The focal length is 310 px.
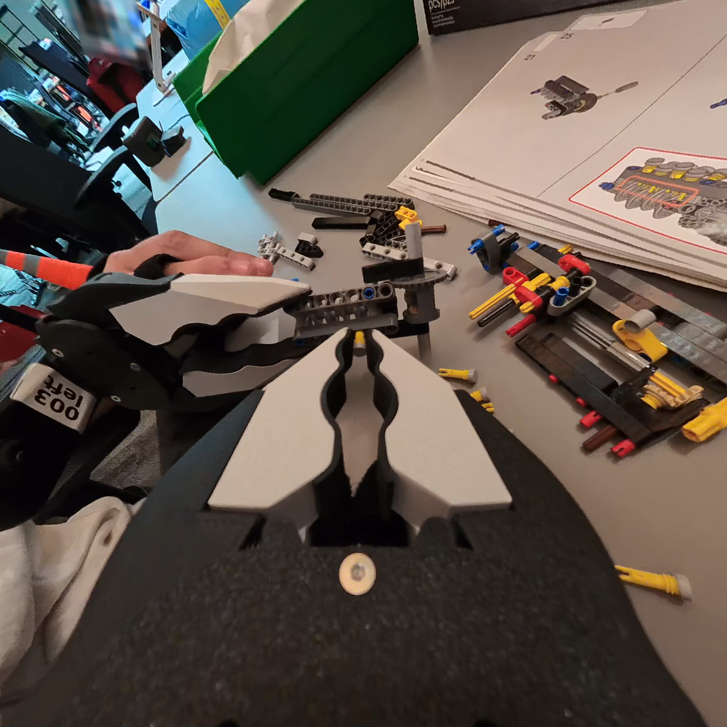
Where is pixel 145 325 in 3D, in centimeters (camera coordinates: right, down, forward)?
(-11.1, -2.0, 15.6)

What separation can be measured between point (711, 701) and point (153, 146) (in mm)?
977

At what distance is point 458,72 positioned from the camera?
31.6cm

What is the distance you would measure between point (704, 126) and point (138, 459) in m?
1.764

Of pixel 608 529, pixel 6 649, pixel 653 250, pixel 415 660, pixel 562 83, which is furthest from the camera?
pixel 562 83

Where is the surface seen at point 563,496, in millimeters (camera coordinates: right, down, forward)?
(43, 28, 65)

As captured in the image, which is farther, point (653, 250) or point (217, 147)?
point (217, 147)

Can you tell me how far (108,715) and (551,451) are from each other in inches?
6.45

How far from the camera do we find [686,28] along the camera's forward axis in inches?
8.11

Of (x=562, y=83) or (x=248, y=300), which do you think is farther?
(x=562, y=83)

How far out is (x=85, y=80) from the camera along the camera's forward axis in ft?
7.060

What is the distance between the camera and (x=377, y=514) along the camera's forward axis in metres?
0.169

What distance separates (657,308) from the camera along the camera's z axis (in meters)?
0.148

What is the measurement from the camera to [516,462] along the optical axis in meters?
0.073

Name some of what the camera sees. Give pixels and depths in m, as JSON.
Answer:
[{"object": "grey table", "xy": [587, 496], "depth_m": 0.134}, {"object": "green bin", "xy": [306, 86], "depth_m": 0.348}, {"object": "partly built black chassis", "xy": [590, 362], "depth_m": 0.148}, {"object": "open instruction booklet", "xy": [590, 138], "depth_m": 0.207}, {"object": "assembly", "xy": [346, 306], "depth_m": 0.146}]

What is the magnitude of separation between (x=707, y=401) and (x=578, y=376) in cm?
4.4

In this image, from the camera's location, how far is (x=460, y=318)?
0.651 feet

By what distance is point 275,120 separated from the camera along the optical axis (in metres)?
0.355
